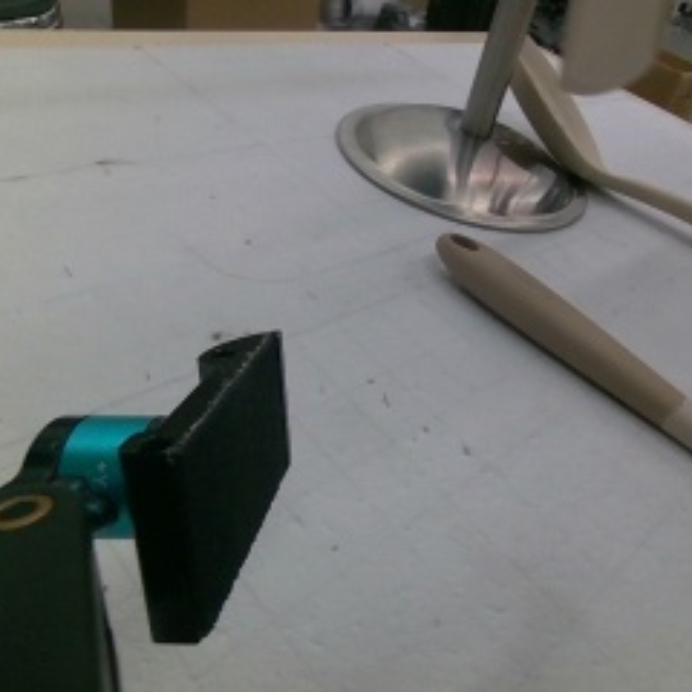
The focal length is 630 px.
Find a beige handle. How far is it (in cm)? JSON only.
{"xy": [491, 281], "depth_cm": 25.4}
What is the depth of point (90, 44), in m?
0.36
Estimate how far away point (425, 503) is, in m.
0.18
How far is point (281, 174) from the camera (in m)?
0.30
